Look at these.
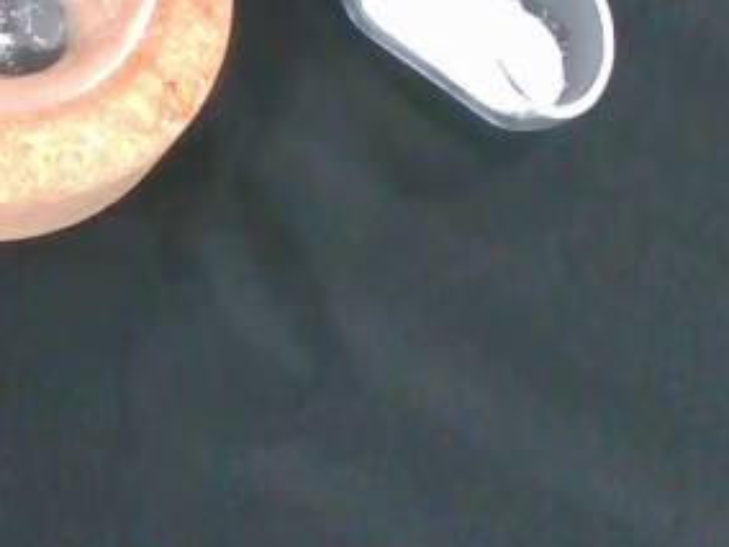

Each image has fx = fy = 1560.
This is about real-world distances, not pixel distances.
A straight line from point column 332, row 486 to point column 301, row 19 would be 0.090 meters long.
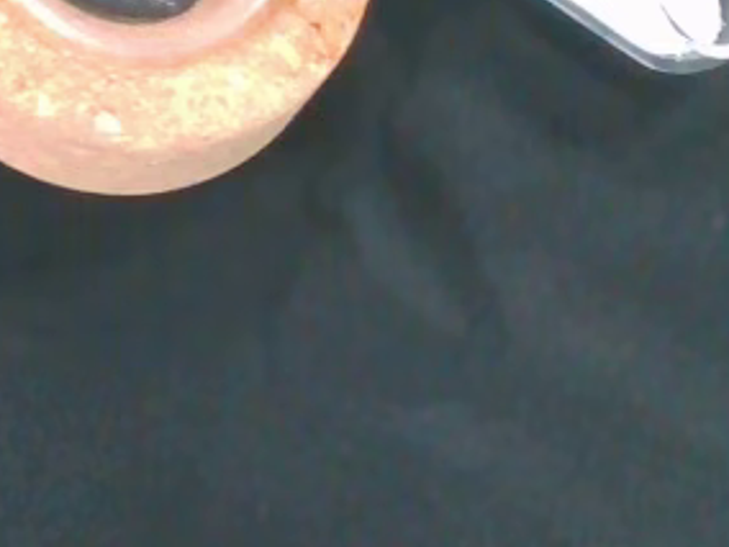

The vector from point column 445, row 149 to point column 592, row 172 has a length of 0.029 meters.
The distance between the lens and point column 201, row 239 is 0.265 meters.
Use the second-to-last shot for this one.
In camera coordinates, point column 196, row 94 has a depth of 0.261 meters.
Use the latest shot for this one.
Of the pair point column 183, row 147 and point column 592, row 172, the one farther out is point column 592, row 172.
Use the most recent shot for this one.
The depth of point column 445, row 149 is 0.283 meters.
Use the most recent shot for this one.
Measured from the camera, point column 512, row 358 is 0.278 meters away.
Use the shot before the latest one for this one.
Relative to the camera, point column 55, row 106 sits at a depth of 0.250 meters.
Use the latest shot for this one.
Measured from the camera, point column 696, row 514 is 0.282 meters away.
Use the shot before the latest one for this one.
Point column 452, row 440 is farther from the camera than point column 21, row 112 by 0.047 meters.
